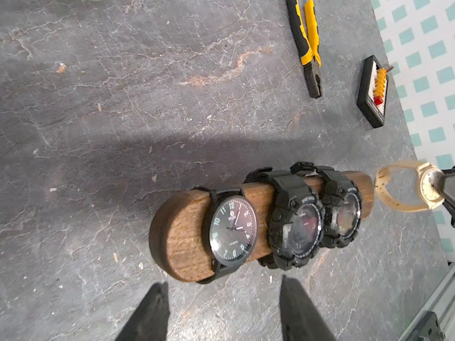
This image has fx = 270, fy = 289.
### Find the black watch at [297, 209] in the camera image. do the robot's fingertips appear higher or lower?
lower

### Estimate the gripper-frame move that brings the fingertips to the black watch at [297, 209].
right by 5.1 cm / down by 3.5 cm / forward by 8.6 cm

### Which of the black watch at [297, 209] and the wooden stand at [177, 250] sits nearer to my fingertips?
wooden stand

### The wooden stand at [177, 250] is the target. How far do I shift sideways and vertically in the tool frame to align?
left by 2.6 cm / down by 3.2 cm

